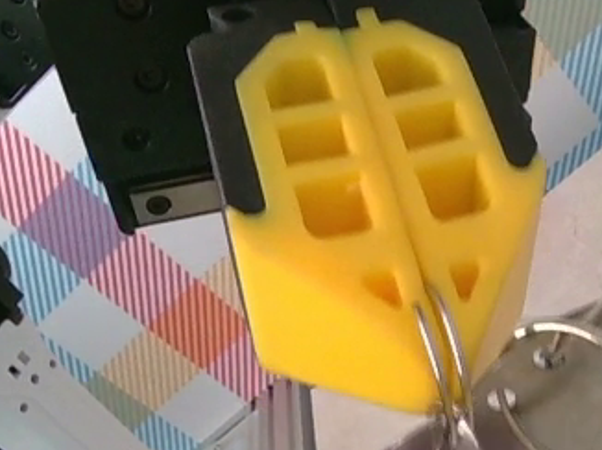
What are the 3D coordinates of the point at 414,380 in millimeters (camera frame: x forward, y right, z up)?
(102, 16, -22)

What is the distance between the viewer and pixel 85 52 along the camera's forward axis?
5.56 inches

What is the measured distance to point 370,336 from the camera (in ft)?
0.335

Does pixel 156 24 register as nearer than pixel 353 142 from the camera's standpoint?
No

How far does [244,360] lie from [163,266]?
15.2cm

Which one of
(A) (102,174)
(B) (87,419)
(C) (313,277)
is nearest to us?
(C) (313,277)

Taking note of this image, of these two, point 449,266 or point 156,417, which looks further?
point 156,417

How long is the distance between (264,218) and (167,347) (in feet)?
2.518

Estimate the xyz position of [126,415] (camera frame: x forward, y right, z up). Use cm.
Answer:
(88.1, -21.2, -23.3)

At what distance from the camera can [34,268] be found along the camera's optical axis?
2.621ft

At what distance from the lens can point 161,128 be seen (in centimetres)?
15.7

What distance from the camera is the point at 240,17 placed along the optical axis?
0.134 metres

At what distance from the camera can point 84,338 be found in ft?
2.742

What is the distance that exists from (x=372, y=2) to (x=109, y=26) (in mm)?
49

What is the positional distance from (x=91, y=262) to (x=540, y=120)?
0.504 m

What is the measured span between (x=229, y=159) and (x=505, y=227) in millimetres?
43

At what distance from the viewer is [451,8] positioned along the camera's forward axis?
0.128m

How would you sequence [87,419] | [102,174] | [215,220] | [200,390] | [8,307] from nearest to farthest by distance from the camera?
[102,174] < [8,307] < [87,419] < [215,220] < [200,390]

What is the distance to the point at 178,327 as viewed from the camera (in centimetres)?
83.7

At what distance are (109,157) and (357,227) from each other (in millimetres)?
68

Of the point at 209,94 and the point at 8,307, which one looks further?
the point at 8,307

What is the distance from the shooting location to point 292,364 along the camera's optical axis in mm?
117

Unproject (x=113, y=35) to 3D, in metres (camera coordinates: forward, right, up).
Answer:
(0.140, -0.035, 0.035)
